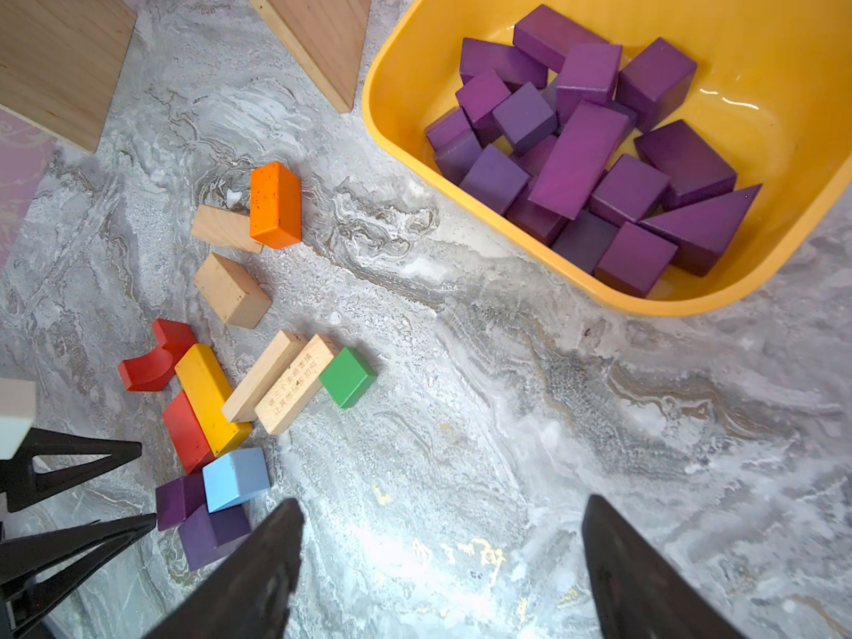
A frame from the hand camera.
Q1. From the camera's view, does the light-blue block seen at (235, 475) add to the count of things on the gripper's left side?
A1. Yes

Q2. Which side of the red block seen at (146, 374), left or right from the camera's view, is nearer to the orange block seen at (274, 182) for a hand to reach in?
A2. Right

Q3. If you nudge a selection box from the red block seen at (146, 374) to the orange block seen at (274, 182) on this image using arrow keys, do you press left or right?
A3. Right

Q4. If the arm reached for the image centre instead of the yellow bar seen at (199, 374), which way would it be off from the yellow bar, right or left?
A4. Right

